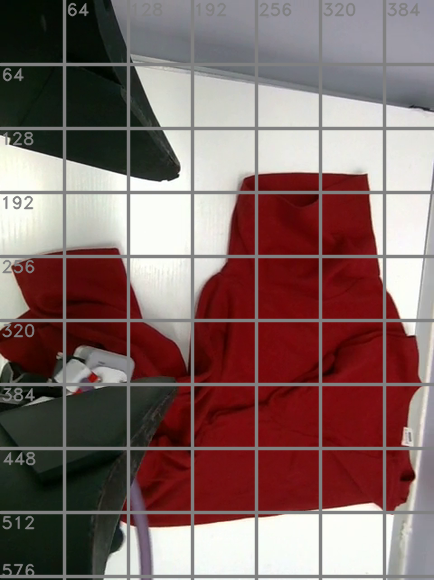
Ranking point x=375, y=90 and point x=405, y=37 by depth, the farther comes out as point x=375, y=90.
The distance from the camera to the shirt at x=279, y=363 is 43cm.
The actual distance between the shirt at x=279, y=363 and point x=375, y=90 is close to 36cm.
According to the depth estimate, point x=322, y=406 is 44cm from the camera.
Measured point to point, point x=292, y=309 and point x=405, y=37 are 30cm apart.
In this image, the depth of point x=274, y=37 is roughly 36cm.
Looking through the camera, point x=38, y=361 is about 36cm away.
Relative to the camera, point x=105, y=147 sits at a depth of 12cm.
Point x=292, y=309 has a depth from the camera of 42cm.
